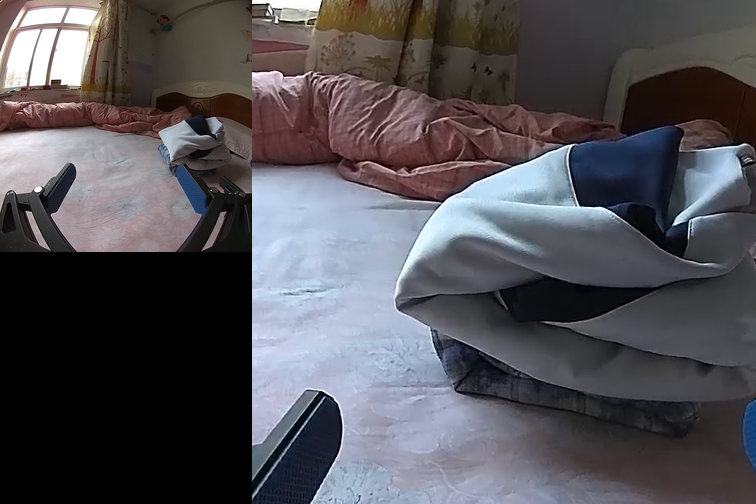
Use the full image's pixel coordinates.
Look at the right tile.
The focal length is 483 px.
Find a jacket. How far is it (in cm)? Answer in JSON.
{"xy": [601, 267], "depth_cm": 24.9}
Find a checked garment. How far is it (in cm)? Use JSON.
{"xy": [569, 400], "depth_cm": 29.3}
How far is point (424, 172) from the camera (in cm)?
80.3
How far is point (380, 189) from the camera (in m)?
0.854
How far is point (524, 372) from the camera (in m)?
0.297
